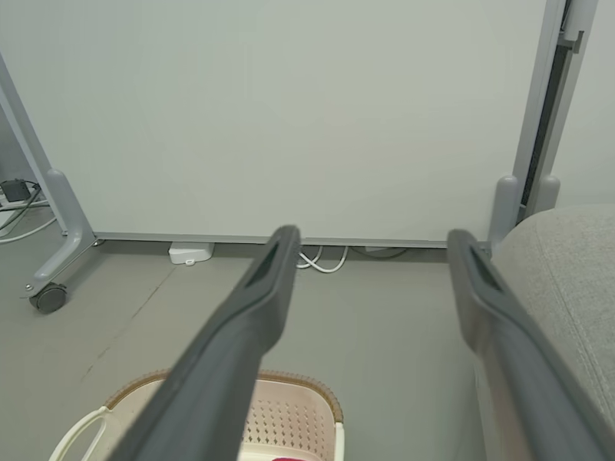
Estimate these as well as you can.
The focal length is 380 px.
Q: Tell me the distance between point (406,314) and point (340,459).
(A) 587 mm
(B) 404 mm
A: (B) 404 mm
Q: Next: depth of point (340,459) minus depth of point (500,296).
(A) 301 mm
(B) 108 mm
(C) 181 mm
A: (A) 301 mm
Q: If you measured straight from point (297,400) to point (500,296) with a ruler, what would you get?
(A) 685 mm
(B) 469 mm
A: (B) 469 mm
Q: I'd like the distance from the camera to point (405,43).
(A) 583 mm
(B) 1044 mm
A: (A) 583 mm
Q: In three-dimensional space, how far apart are point (405,43) and point (497,27)?
(A) 147 mm
(B) 63 mm
(C) 96 mm
A: (A) 147 mm
Q: Is point (497,27) set back farther from the camera than point (406,314)?
(A) No
(B) Yes
A: (A) No
